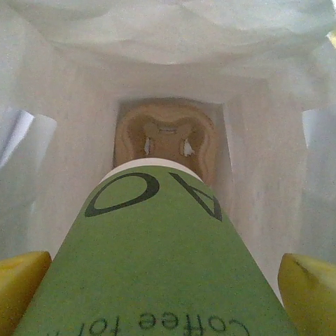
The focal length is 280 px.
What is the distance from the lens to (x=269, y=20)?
0.296 feet

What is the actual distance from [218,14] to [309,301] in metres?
0.096

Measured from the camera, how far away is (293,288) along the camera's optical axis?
0.086 meters

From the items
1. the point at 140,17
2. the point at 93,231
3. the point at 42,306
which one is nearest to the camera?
the point at 42,306

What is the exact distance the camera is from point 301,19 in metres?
0.083

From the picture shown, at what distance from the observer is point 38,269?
0.084 metres

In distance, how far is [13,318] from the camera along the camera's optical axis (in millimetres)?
71

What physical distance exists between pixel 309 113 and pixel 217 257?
73 mm

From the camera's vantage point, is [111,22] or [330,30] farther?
[111,22]

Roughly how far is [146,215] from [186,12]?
0.073 metres

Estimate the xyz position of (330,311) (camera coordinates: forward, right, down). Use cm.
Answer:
(6.8, 4.0, 3.5)

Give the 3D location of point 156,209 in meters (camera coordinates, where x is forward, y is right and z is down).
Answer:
(0.085, -0.003, 0.013)

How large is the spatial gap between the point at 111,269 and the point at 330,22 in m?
0.088

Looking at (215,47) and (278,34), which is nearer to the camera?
(278,34)

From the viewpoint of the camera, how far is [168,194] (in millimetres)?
93

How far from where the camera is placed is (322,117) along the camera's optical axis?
101mm

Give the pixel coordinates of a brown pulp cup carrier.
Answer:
(165,137)

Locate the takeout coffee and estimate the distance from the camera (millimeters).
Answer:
[153, 259], 66 millimeters

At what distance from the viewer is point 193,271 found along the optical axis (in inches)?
2.51
